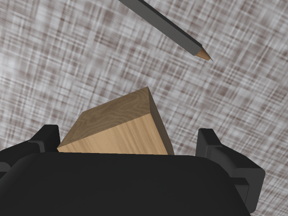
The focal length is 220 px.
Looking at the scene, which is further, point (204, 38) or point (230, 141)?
point (230, 141)

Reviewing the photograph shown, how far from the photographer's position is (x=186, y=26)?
159 millimetres

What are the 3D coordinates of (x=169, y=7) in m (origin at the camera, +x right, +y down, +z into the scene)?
(0.018, -0.070, 0.154)

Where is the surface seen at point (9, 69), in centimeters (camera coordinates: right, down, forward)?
(-10.3, -3.0, 16.9)

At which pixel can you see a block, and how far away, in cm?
(120,128), 12.3 cm

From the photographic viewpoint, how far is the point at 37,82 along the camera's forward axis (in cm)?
17.2

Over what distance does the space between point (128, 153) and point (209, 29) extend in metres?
0.10

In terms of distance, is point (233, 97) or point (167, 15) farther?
point (233, 97)

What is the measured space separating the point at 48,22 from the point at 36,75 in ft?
0.13

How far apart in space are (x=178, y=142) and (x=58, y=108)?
0.344ft

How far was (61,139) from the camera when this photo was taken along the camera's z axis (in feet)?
0.62

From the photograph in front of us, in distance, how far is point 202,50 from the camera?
157 millimetres

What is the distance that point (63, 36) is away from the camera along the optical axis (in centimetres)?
16.1

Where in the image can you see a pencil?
(167, 27)

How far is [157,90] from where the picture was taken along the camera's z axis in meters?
0.17

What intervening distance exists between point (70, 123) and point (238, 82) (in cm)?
14.0

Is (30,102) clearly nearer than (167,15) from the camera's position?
No

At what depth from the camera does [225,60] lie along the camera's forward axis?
0.549 feet

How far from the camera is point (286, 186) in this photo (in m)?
0.21
